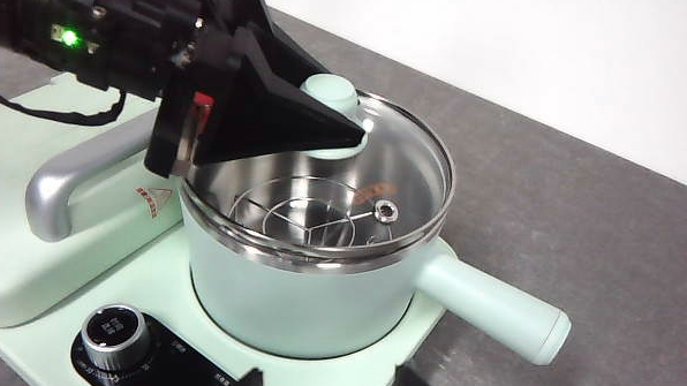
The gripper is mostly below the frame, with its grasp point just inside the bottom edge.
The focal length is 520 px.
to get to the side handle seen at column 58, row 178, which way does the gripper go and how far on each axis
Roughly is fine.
Shift 148 mm left, 10 mm up and 180 mm forward.
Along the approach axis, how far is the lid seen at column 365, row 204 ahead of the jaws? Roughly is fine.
About 210 mm along the axis.
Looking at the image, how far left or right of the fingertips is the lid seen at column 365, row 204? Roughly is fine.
Just about 24 mm right.
